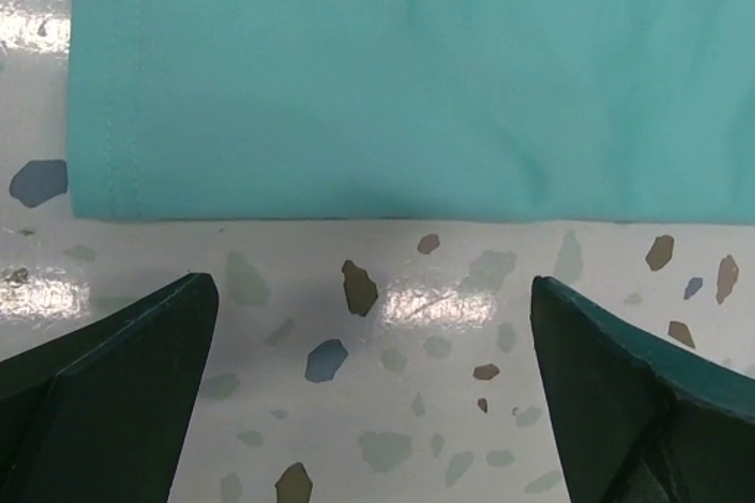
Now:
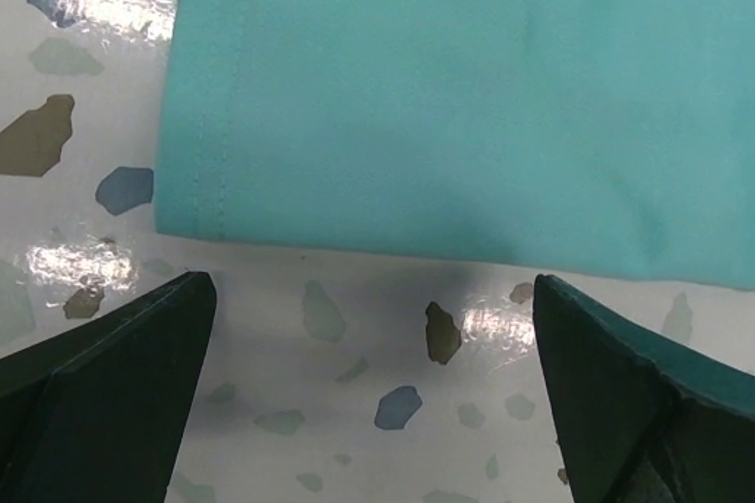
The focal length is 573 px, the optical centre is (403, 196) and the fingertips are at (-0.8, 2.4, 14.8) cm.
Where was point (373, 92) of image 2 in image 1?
[273, 71]
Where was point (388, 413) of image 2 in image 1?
[317, 366]
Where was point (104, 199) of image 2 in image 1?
[19, 193]
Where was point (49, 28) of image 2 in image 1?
out of view
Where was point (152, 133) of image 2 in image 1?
[61, 126]
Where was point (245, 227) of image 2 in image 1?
[162, 206]
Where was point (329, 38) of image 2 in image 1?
[225, 24]
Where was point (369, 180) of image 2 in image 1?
[277, 153]
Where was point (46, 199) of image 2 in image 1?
out of view
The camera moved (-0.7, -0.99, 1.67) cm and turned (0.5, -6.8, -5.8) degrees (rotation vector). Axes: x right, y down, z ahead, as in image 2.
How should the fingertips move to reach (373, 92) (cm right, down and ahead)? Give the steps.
Same point in image 1: (273, 71)
Lens distortion: small
Corrected for the turn = (273, 71) rotated by (-0.5, 6.8, 5.8) degrees = (356, 70)
Disparity in y = 70 − 92 = -22 px
Pixels from centre = 70 − 196 = -126 px
Depth = (focal length × move down − pixels from centre × move ahead) ÷ disparity = (573 × (-0.99) − (-126) × 1.67) ÷ (-22) = (-567.27 − (-210.42)) ÷ (-22) = -356.85 ÷ (-22) = 16.2 cm
Right of the camera = (x − centre x) × depth ÷ focal length = (373 − 403) × 16.2 ÷ 573 = -0.8 cm
Down from the camera = (y − centre y) × depth ÷ focal length = (92 − 196) × 16.2 ÷ 573 = -2.9 cm
Offset = (right, down, depth) − fingertips = (-0.8, -2.9, 16.2) − (-0.8, 2.4, 14.8) = (0.0, -5.3, 1.4) cm
Is that point where the fingertips would close? no
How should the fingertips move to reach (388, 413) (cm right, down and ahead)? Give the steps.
Same point in image 1: (317, 366)
Lens distortion: small
Corrected for the turn = (317, 366) rotated by (-0.5, 6.8, 5.8) degrees = (369, 363)
Disparity in y = 363 − 413 = -50 px
Pixels from centre = 363 − 196 = 167 px
Depth = (focal length × move down − pixels from centre × move ahead) ÷ disparity = (573 × (-0.99) − 167 × 1.67) ÷ (-50) = (-567.27 − 278.89) ÷ (-50) = -846.16 ÷ (-50) = 16.9 cm
Right of the camera = (x − centre x) × depth ÷ focal length = (388 − 403) × 16.9 ÷ 573 = -0.4 cm
Down from the camera = (y − centre y) × depth ÷ focal length = (413 − 196) × 16.9 ÷ 573 = 6.4 cm
Offset = (right, down, depth) − fingertips = (-0.4, 6.4, 16.9) − (-0.8, 2.4, 14.8) = (0.4, 4.0, 2.1) cm
Is that point where the fingertips would close? no
